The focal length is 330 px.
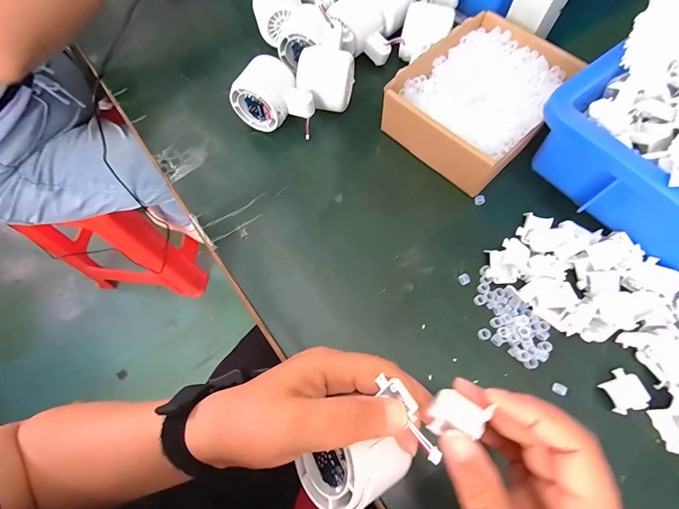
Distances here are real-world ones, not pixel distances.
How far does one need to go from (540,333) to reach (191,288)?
3.258ft

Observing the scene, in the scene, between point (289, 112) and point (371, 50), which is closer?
point (289, 112)

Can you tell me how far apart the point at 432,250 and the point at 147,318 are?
1.05 m

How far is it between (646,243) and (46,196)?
2.645 ft

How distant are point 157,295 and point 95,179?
0.60 m

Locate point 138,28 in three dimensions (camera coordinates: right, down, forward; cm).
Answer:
(-24.4, -27.4, 40.2)

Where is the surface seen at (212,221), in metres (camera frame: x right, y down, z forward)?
(-0.124, -0.033, 0.325)

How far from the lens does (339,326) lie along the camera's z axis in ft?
0.96

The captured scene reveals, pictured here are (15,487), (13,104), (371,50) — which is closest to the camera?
(15,487)

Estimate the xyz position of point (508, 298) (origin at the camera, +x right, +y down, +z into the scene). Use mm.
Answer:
(148, 39, 291)

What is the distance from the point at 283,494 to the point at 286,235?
0.37 m

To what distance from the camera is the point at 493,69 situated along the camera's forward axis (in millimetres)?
359

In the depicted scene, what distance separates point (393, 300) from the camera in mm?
296

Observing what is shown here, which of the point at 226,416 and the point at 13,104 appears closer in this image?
the point at 226,416

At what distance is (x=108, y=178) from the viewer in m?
0.56

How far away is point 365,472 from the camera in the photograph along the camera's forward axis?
0.17 meters

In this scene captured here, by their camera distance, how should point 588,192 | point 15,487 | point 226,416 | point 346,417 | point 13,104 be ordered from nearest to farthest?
1. point 346,417
2. point 226,416
3. point 15,487
4. point 588,192
5. point 13,104

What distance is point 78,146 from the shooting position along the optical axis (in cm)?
56.1

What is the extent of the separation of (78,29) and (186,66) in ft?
0.36

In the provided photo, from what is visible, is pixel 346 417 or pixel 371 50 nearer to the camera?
pixel 346 417

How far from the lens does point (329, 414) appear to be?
0.17 m

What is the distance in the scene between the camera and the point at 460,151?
32.9cm

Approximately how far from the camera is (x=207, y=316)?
102.9 cm
